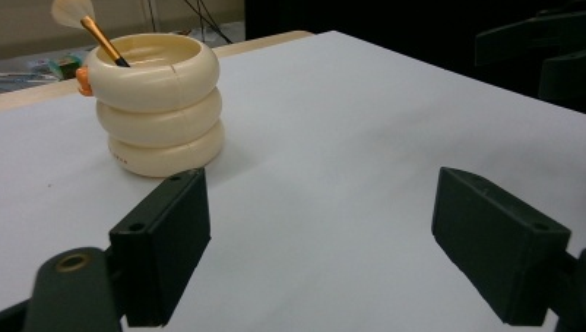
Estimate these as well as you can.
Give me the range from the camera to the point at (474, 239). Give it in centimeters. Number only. 8.4
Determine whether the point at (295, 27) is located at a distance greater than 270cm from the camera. no
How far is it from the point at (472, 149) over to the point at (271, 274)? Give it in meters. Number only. 0.270
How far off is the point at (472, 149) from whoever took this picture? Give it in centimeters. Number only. 35.0
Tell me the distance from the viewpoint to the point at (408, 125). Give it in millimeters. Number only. 385
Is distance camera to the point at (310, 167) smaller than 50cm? yes
